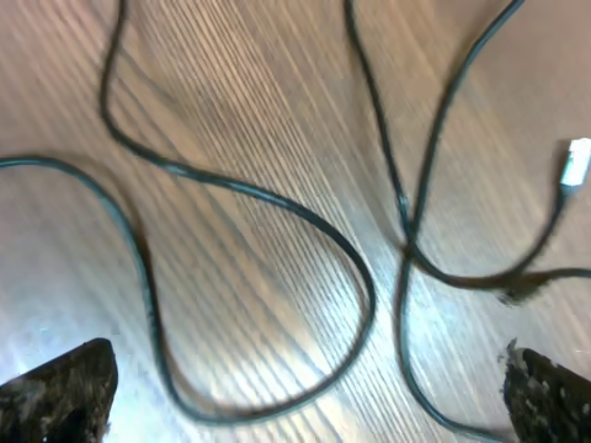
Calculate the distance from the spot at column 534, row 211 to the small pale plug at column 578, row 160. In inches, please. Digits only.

1.5

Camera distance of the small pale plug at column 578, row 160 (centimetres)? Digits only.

22.9

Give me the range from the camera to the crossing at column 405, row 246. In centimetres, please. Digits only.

22.4

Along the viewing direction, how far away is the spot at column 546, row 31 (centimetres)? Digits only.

24.2

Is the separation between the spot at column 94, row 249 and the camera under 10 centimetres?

No.

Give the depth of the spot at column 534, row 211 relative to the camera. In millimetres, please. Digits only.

235

